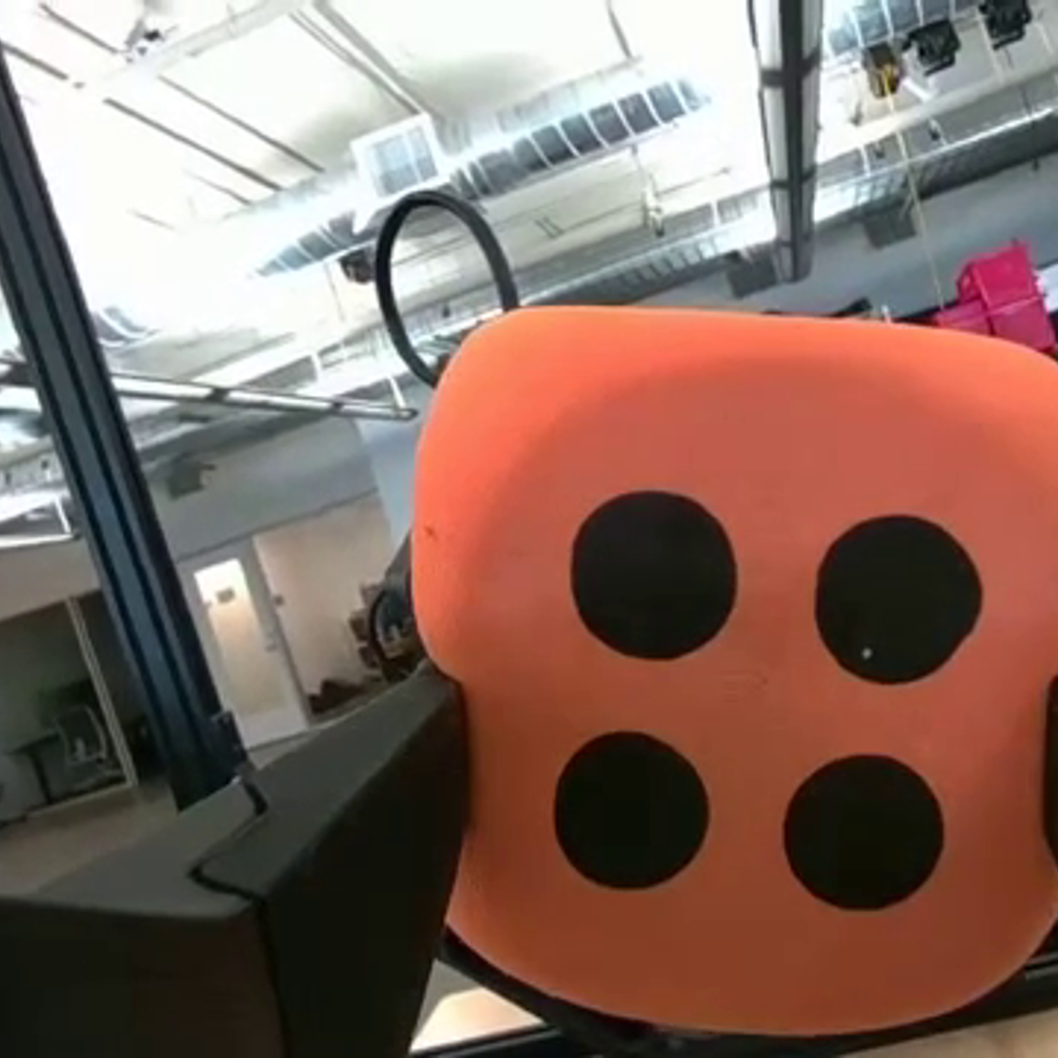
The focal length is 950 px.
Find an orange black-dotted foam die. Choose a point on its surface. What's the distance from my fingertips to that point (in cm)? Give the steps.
Where the fingertips would meet: pixel (746, 695), depth ≈ 10.9 cm
Orange black-dotted foam die: pixel (771, 518), depth ≈ 9.9 cm
Forward = object depth - fingertip depth = 9.9 - 10.9 = -1.0 cm
Right of the fingertips ≈ 0.2 cm
Down from the fingertips ≈ -2.0 cm
Total distance = √(forward² + right² + down²) = √((-1.0)² + 0.2² + (-2.0)²) = 2.2 cm
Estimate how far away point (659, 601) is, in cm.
10.0
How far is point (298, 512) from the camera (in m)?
5.203
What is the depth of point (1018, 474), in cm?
9.8
